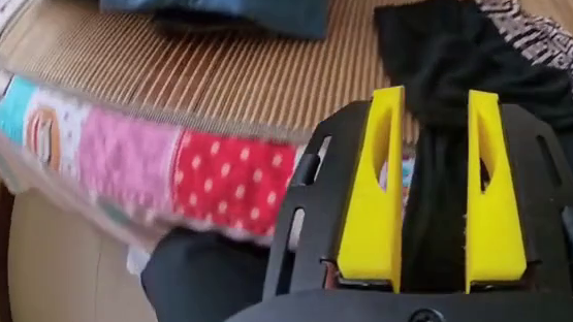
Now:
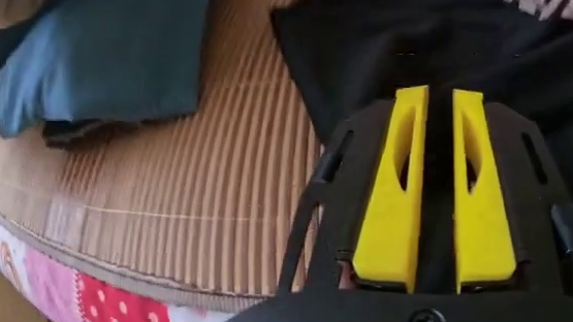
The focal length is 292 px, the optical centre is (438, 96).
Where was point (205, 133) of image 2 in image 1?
[333, 55]
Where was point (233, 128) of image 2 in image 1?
[353, 57]
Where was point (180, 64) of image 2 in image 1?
[317, 9]
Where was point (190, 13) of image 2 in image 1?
out of view
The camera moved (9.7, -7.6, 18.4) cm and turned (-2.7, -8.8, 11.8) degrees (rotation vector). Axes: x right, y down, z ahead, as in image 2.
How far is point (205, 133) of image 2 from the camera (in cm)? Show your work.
Match in image 1: (333, 55)
Lens distortion: too large to triangulate
Depth ~ 18.8 cm
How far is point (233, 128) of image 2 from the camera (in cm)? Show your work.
Match in image 1: (353, 57)
Lens distortion: too large to triangulate
Depth ~ 19.6 cm
